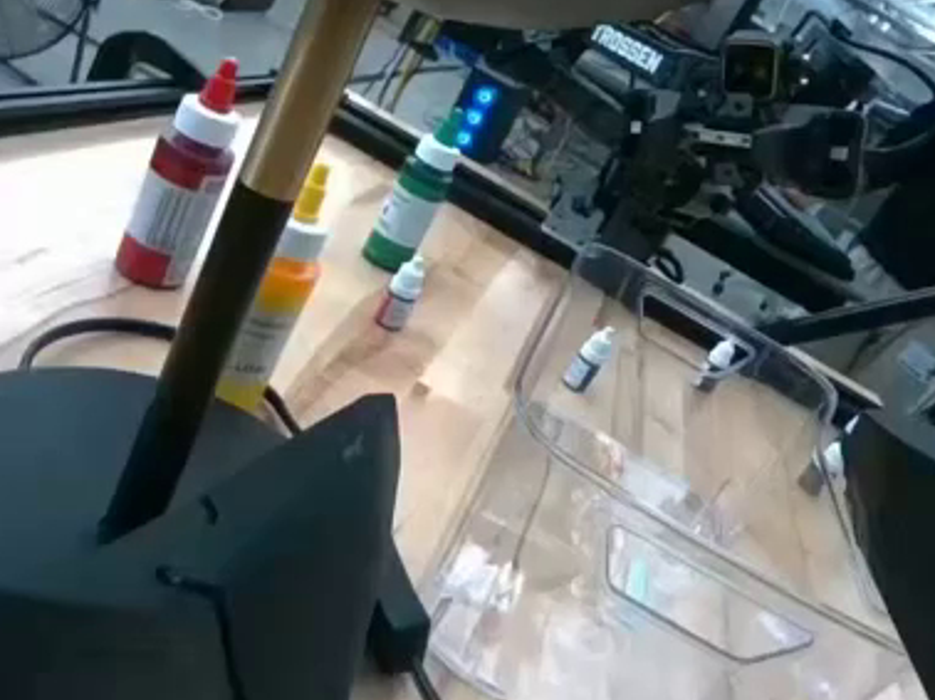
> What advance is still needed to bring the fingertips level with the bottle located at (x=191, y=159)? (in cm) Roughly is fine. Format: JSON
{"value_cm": 29}
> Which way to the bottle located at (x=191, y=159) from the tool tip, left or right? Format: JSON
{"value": "left"}
